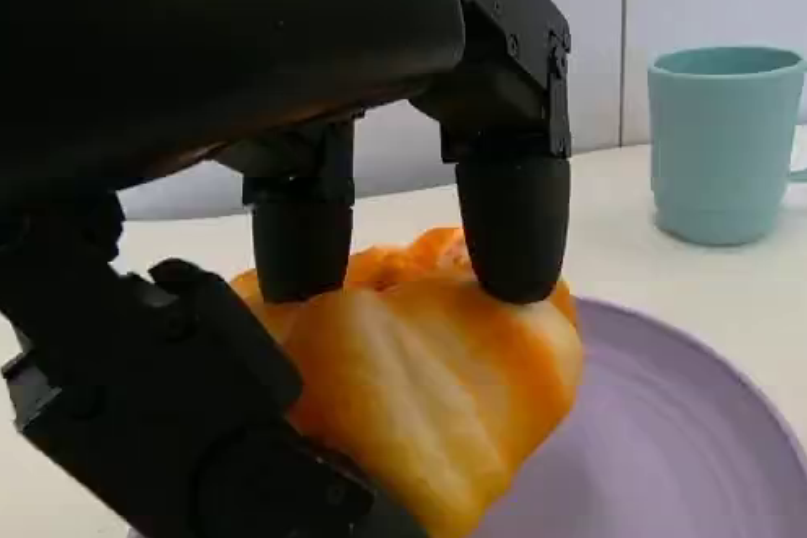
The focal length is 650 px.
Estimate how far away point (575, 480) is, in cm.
21.1
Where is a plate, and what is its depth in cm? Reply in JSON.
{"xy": [669, 504], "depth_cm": 19.8}
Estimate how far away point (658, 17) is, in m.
0.45
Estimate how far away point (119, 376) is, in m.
0.08
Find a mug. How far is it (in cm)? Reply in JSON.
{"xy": [723, 103], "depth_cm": 30.3}
